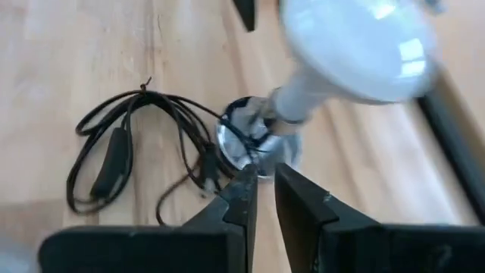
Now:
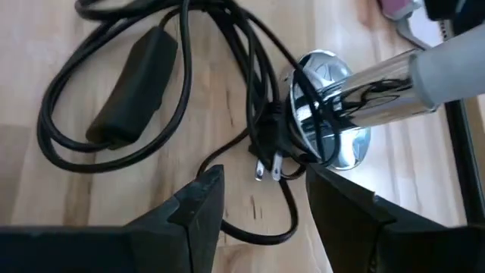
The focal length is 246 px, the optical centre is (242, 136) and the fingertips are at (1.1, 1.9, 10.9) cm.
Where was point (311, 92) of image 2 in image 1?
[237, 131]
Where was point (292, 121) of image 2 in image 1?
[220, 155]
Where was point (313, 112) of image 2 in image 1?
[242, 143]
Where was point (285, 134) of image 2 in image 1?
[215, 165]
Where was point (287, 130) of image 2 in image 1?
[217, 163]
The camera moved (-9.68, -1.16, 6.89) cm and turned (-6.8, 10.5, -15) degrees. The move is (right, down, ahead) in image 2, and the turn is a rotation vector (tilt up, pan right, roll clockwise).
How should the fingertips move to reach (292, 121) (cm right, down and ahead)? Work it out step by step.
Match in image 1: (220, 155)
Lens distortion: small
Without the rotation = (220, 155) rotated by (6.8, -10.5, 15) degrees = (173, 114)
Parallax in x = 173 - 292 = -119 px
Pixels from centre = 173 - 242 = -69 px
Depth = (focal length × move right - pixels from centre × move ahead) / parallax = (246 × (-9.68) - (-69) × 6.89) / (-119) = (-2381.28 - (-475.41)) / (-119) = -1905.87 / (-119) = 16.0 cm
Right of the camera = (x - centre x) × depth / focal length = (292 - 242) × 16.0 / 246 = 3.3 cm
Down from the camera = (y - centre y) × depth / focal length = (121 - 136) × 16.0 / 246 = -1.0 cm
From the fingertips = (right, down, depth) - fingertips = (3.3, -1.0, 16.0) - (1.1, 1.9, 10.9) = (2.2, -2.9, 5.1) cm
Would closing now pinch that exact spot? no
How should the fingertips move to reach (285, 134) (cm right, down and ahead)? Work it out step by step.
Match in image 1: (215, 165)
Lens distortion: small
Without the rotation = (215, 165) rotated by (6.8, -10.5, 15) degrees = (166, 122)
Parallax in x = 166 - 285 = -119 px
Pixels from centre = 166 - 242 = -76 px
Depth = (focal length × move right - pixels from centre × move ahead) / parallax = (246 × (-9.68) - (-76) × 6.89) / (-119) = (-2381.28 - (-523.64)) / (-119) = -1857.64 / (-119) = 15.6 cm
Right of the camera = (x - centre x) × depth / focal length = (285 - 242) × 15.6 / 246 = 2.7 cm
Down from the camera = (y - centre y) × depth / focal length = (134 - 136) × 15.6 / 246 = -0.1 cm
From the fingertips = (right, down, depth) - fingertips = (2.7, -0.1, 15.6) - (1.1, 1.9, 10.9) = (1.6, -2.0, 4.7) cm
Would closing now pinch that exact spot? no
